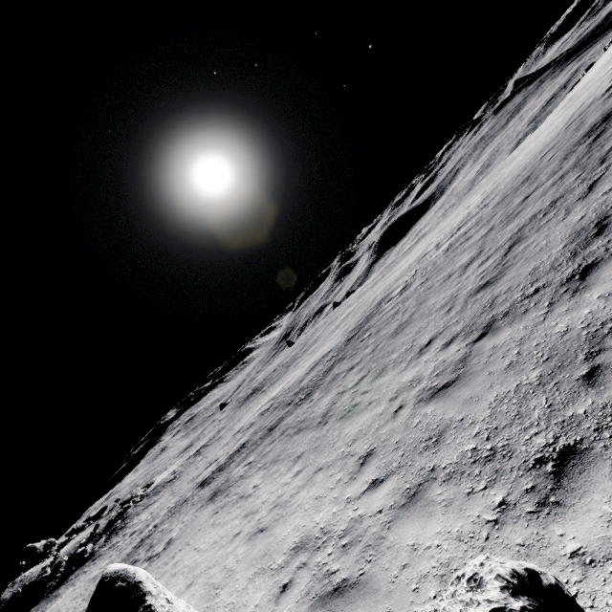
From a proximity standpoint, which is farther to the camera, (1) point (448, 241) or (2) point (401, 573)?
(1) point (448, 241)

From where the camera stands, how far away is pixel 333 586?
14.7ft

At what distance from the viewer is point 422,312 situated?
11.9 meters

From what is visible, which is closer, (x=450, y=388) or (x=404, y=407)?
(x=450, y=388)

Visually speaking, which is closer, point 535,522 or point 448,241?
point 535,522

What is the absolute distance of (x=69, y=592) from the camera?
23.7 meters

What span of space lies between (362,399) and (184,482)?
79.0 feet

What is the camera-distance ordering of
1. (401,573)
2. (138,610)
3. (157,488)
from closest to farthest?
1. (138,610)
2. (401,573)
3. (157,488)

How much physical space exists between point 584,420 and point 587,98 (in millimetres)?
19410

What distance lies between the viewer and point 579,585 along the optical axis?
2.57 meters

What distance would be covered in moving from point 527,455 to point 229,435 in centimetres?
2826

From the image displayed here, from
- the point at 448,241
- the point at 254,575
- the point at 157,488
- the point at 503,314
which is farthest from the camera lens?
the point at 157,488

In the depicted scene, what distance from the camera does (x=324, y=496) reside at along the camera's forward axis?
6918 millimetres

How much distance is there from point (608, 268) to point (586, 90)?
1950 cm

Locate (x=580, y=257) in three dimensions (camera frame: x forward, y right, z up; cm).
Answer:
(628, 564, 99)

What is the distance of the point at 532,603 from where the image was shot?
2.14 meters

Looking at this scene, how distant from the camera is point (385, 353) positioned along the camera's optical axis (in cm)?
1167

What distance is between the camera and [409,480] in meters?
5.30

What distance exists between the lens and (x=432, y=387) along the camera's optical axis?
7059mm

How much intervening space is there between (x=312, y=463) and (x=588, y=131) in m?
15.6

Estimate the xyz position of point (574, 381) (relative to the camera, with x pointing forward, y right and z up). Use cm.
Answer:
(425, 373, -104)

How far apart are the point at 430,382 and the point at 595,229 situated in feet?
15.9

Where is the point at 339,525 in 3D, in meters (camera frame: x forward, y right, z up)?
(5.62, 0.62, -4.03)
